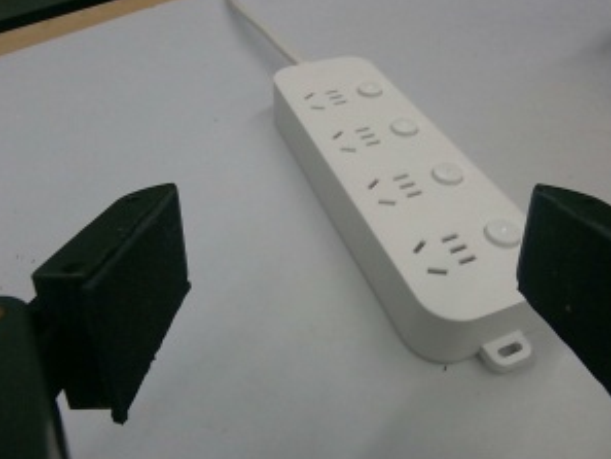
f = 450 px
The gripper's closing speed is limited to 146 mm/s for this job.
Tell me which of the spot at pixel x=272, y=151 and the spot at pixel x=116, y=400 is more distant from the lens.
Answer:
Of the pair the spot at pixel x=272, y=151 and the spot at pixel x=116, y=400, the one farther out is the spot at pixel x=272, y=151.
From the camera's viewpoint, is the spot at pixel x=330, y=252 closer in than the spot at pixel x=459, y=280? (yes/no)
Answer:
no
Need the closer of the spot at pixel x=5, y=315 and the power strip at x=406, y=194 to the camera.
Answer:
Between the power strip at x=406, y=194 and the spot at pixel x=5, y=315, the nearer to the camera turns out to be the spot at pixel x=5, y=315.
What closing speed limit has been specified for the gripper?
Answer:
146 mm/s
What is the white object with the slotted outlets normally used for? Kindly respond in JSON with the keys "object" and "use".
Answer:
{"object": "power strip", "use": "supplying electricity to several devices from a single wall outlet"}
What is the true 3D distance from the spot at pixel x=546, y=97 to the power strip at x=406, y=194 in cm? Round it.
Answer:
The direct distance between the spot at pixel x=546, y=97 and the power strip at x=406, y=194 works out to 19 cm.
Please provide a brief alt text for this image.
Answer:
White power strip between dark gripper jaws
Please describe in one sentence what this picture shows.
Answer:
A white power strip with four outlets and four round buttons lies on a pale surface, with the dark jaws of a gripper visible at the left and right edges.
